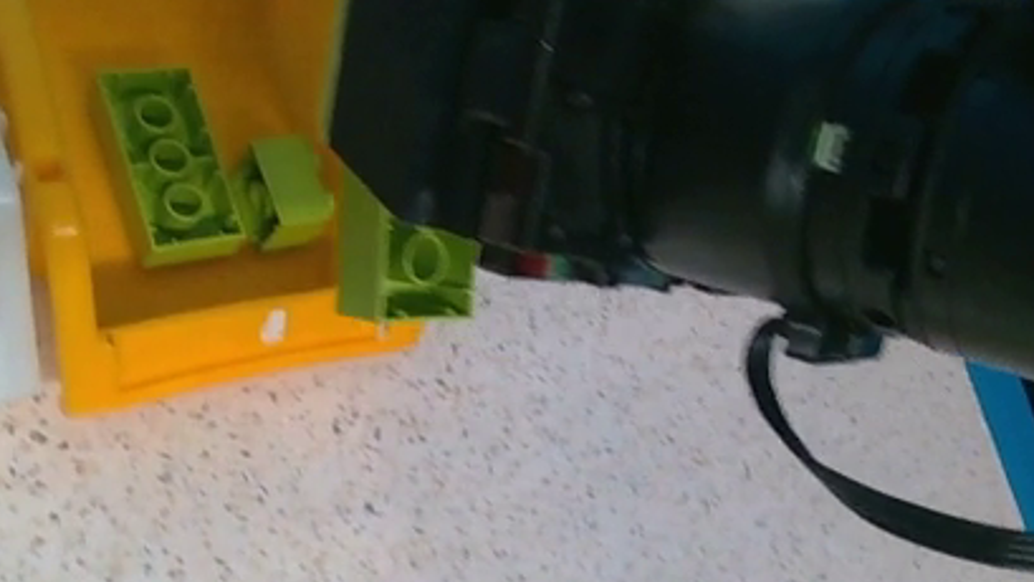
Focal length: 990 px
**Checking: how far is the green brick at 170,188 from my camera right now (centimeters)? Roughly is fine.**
32 cm

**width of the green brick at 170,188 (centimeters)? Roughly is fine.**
3 cm

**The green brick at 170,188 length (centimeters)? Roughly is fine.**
7 cm

